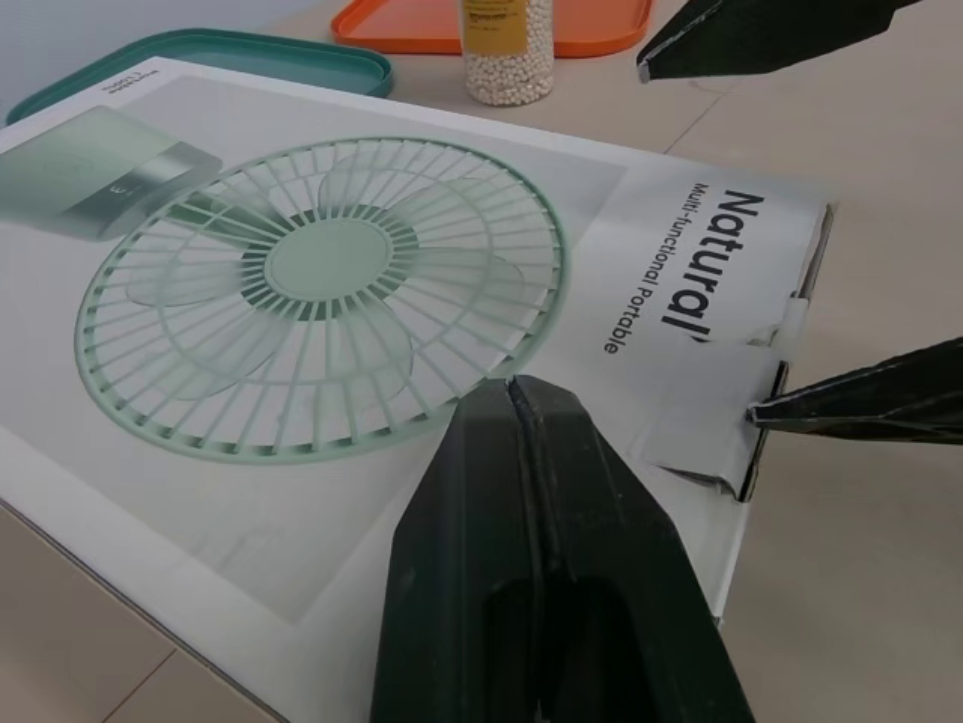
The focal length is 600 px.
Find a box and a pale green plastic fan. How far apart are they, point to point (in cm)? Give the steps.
Box: at (246, 347), depth ≈ 12.1 cm
Pale green plastic fan: at (306, 309), depth ≈ 12.7 cm
Gap across the image ≈ 1.3 cm
Depth gap = 12.7 - 12.1 = 0.6 cm
Distance = √(gap across the image² + depth gap²) = √(1.3² + 0.6²) = 1.4 cm
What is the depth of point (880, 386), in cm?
8.9
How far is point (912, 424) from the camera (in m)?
0.087
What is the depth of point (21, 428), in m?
0.110
